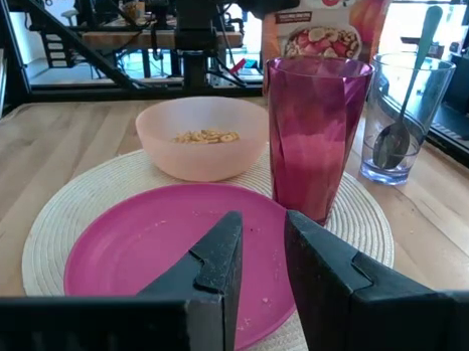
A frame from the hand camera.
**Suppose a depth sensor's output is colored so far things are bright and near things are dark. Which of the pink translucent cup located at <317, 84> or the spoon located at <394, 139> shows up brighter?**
The spoon.

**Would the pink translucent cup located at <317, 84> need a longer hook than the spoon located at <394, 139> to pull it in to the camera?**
No.

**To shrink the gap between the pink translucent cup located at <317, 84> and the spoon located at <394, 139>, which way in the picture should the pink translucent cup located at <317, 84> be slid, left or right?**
Right.

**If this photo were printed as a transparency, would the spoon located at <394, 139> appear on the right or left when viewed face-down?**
Left.

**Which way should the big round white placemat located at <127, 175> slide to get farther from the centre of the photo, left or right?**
Left.

